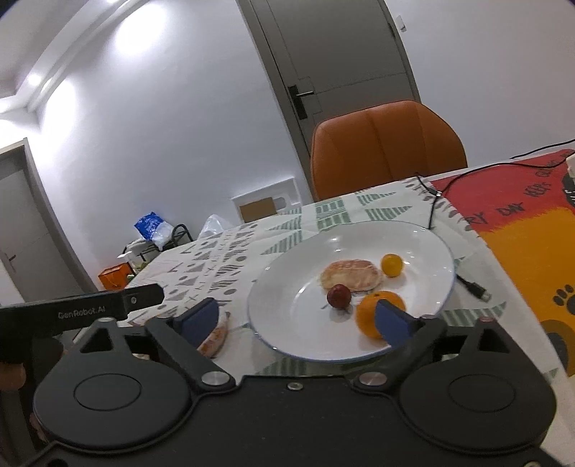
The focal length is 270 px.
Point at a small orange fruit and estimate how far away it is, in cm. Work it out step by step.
Position in the image: (392, 263)
Edge pixels: (380, 265), (403, 265)
Size in the image = 403 - 380 = 23 px
Real size: about 2.4 cm
Depth = focal length * real size / size in the image = 270 * 2.4 / 23 = 28.2 cm
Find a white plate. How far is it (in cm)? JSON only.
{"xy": [290, 313], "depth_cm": 27.7}
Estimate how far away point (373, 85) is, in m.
1.437
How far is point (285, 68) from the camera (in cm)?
144.1
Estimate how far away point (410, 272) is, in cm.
25.9
